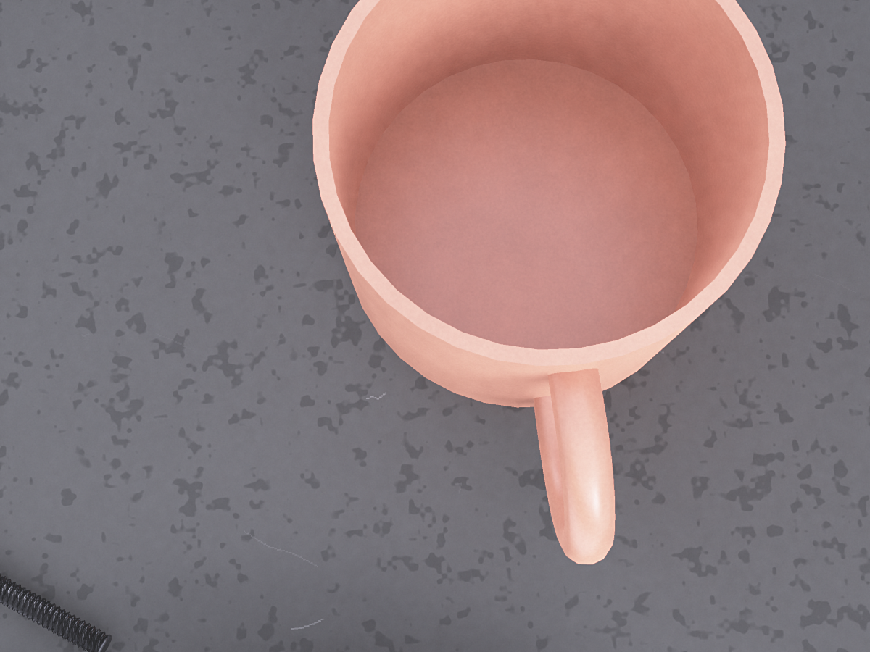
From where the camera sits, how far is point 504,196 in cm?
32.4

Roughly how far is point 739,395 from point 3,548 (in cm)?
17.8

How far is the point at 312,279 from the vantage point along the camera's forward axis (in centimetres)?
32.5

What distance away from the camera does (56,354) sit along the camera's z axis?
323 millimetres

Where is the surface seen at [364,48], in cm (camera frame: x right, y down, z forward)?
(-1.4, -5.5, 26.7)

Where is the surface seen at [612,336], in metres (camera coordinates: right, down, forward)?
(0.042, 0.002, 0.318)

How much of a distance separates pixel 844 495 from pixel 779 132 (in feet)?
0.345

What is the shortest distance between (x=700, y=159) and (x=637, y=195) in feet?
0.065

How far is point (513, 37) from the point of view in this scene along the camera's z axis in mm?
315

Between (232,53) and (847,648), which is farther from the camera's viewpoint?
(232,53)

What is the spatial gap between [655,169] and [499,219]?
40 millimetres

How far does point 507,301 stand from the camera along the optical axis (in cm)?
32.0

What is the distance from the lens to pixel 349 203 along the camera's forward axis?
0.305 m

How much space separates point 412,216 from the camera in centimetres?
32.4

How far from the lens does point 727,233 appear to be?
0.278 meters

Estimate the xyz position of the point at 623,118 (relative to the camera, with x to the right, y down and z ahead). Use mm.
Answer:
(46, -51, 327)

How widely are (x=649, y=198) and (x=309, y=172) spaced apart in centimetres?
8.3

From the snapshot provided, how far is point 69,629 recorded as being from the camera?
0.306m

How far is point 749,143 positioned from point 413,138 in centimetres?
9.1
